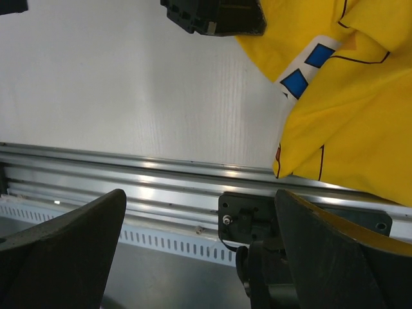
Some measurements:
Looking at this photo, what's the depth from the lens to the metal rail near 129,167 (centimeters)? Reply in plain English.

The distance between the lens and the metal rail near 129,167 is 37.3 cm.

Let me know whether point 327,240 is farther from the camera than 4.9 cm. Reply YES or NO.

YES.

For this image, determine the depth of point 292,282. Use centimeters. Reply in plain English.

From the lens, point 292,282 is about 18.8 cm away.

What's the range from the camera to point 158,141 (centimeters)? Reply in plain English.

Along the camera's viewing axis, point 158,141 is 34.3 cm out.

